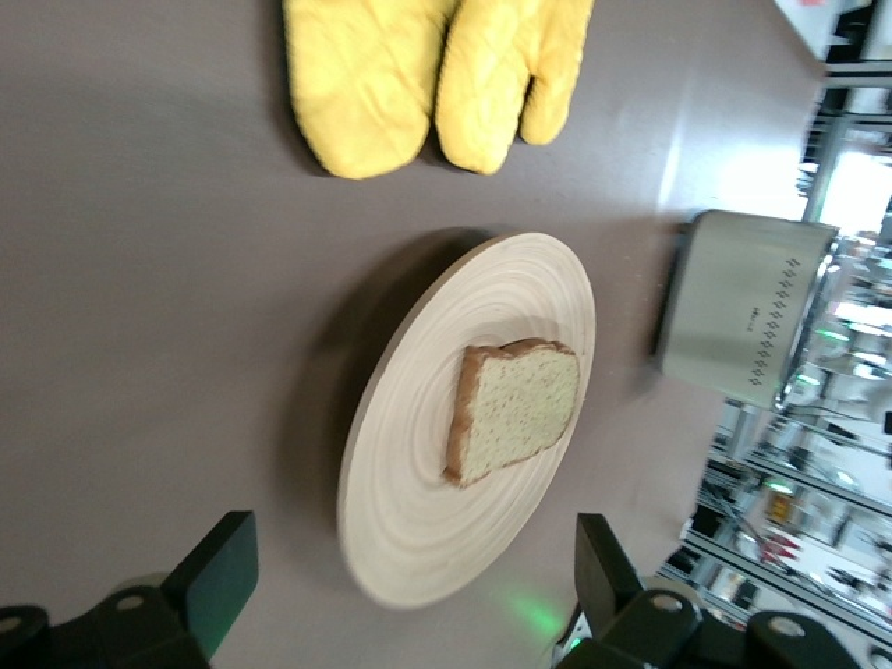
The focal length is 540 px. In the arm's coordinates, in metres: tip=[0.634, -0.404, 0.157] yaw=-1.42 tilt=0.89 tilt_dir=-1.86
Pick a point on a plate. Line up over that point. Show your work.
Plate: at (420, 537)
Where the gripper would land: (182, 381)
Offset right in the picture: about 0.135 m
Offset up in the picture: about -0.188 m
Picture right, in the arm's axes = (cos(yaw), sin(yaw)) = (cos(-1.42), sin(-1.42)) = (0.150, -0.989)
Picture up, in the arm's axes = (-sin(yaw), cos(yaw)) = (0.989, 0.150)
Move = offset right * picture right + offset up * picture up = 0.135 * (0.150, -0.989) + (-0.188) * (0.989, 0.150) = (-0.166, -0.162) m
Goal = tip + move = (0.634, -0.404) + (-0.166, -0.162) = (0.468, -0.566) m
Length of the move = sqrt((-0.166)^2 + (-0.162)^2) = 0.232 m
Lined up to begin with (within 0.02 m)? 0.232 >= 0.02, so no
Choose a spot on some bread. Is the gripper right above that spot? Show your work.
Bread: at (519, 389)
Where the gripper would land: (182, 381)
Offset right in the picture: about 0.243 m
Offset up in the picture: about -0.099 m
Picture right, in the arm's axes = (cos(yaw), sin(yaw)) = (cos(-1.42), sin(-1.42)) = (0.150, -0.989)
Picture up, in the arm's axes = (-sin(yaw), cos(yaw)) = (0.989, 0.150)
Move = offset right * picture right + offset up * picture up = 0.243 * (0.150, -0.989) + (-0.099) * (0.989, 0.150) = (-0.061, -0.255) m
Goal = tip + move = (0.634, -0.404) + (-0.061, -0.255) = (0.573, -0.659) m
Length of the move = sqrt((-0.061)^2 + (-0.255)^2) = 0.262 m
Lined up (within 0.02 m)? 0.262 >= 0.02, so no
